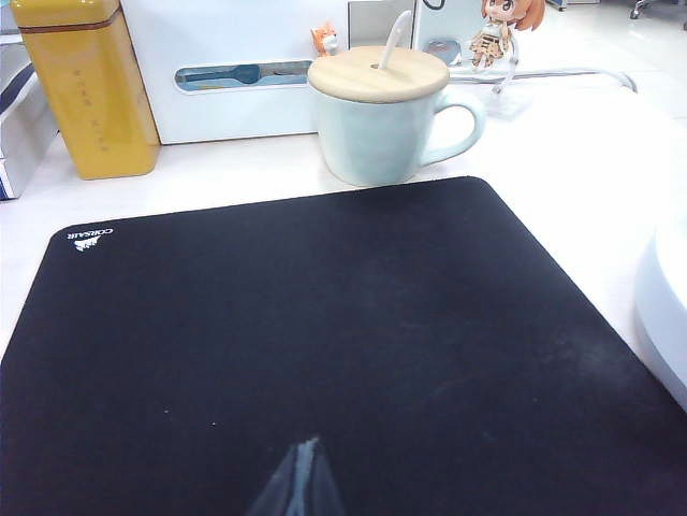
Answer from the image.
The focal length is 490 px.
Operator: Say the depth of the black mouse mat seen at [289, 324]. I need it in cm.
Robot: Approx. 27.1 cm.
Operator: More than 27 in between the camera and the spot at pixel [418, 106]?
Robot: No.
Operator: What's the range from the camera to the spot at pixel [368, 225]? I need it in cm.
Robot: Approx. 34.5 cm.
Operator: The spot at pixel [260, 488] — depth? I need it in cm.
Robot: Approx. 19.9 cm.
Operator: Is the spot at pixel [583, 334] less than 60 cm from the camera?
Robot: Yes.
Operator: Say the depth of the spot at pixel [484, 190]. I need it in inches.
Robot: Approx. 15.0 in.
